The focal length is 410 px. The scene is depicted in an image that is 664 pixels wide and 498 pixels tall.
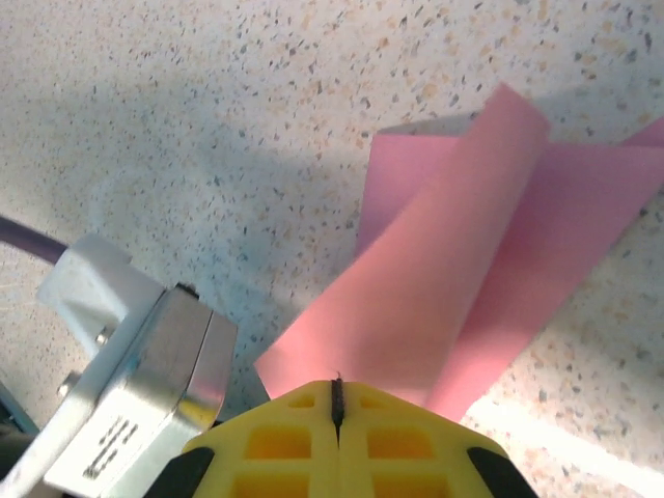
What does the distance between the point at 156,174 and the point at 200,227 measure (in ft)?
0.16

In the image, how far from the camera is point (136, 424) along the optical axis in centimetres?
8.8

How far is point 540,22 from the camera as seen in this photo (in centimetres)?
10.6

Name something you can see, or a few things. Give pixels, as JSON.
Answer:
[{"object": "pink sheet", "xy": [446, 270]}]

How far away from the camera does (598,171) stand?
0.10 metres

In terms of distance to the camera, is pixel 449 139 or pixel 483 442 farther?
pixel 449 139

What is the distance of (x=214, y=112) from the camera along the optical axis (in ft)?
0.61

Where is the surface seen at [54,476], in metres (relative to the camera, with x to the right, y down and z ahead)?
(-0.063, 0.050, 0.090)

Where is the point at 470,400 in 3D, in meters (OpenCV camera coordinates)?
(0.042, 0.045, 0.123)

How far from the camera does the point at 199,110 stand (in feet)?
0.63

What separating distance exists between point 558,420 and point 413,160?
0.09m

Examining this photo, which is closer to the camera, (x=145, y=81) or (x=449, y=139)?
(x=449, y=139)

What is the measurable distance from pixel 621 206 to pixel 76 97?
1.033ft

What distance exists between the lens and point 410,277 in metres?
0.11

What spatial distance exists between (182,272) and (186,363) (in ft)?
0.41

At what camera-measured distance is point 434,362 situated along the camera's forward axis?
0.382 feet

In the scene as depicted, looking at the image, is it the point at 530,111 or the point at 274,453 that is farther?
the point at 530,111

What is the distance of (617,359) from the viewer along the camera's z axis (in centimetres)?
10.1
